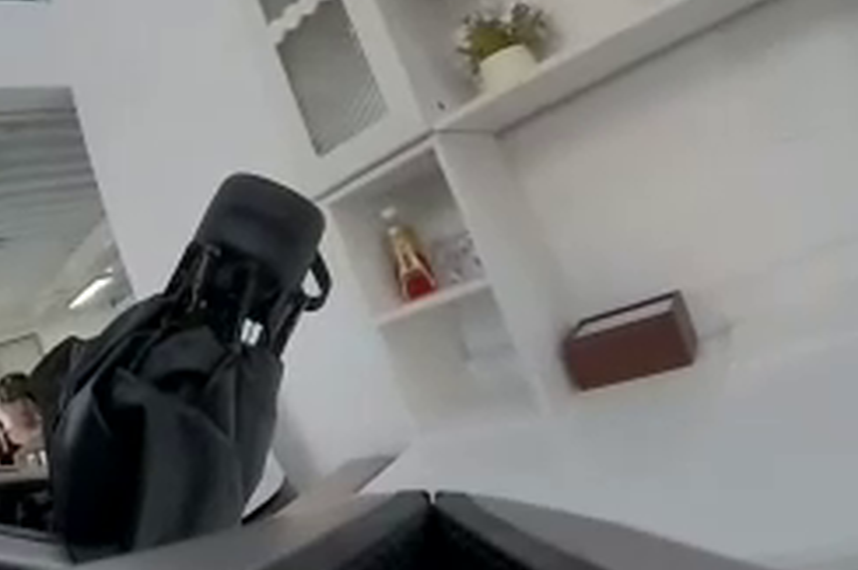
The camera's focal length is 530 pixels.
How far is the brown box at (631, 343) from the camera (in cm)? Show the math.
Actual size ≈ 22.4 cm
Opposite edges: (563, 364), (691, 325)
Apparent size = √((691 - 563)² + (364 - 325)²) = 134 px
Depth = focal length · actual size / apparent size = 530 · 22.4 / 134 = 88.6 cm
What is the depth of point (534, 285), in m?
0.933
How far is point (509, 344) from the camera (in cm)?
108.9
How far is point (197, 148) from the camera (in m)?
1.522
